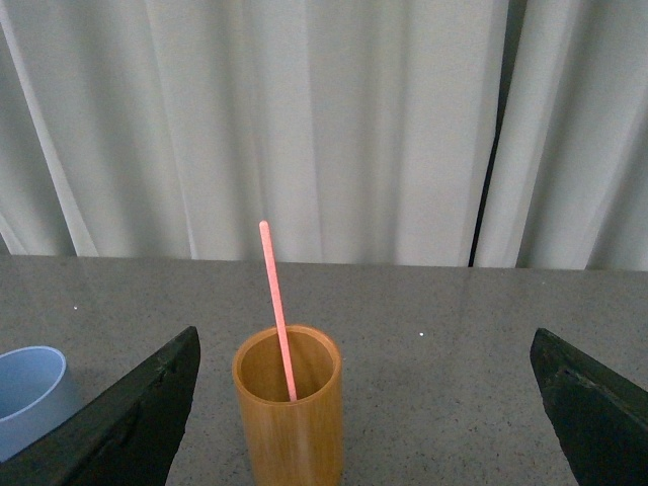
**Guess how far the spot at pixel [438, 253] is from the lens. (in centimetres) No need to be exact. Format: JSON**
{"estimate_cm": 64}

**Which is further off, the spot at pixel [459, 52] or the holder at [289, 415]? Format: JSON**
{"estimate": "spot at pixel [459, 52]"}

**The spot at pixel [292, 218] is how far from the camera in centimetres? No need to be exact. Format: JSON**
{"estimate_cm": 62}

**how far is it the holder at [289, 415] to the spot at pixel [459, 52]
(in centimetres) No need to be exact. Format: JSON**
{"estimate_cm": 45}

